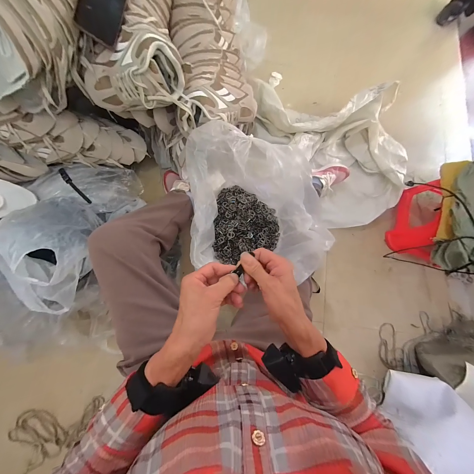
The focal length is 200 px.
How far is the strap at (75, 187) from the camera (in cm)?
62.0
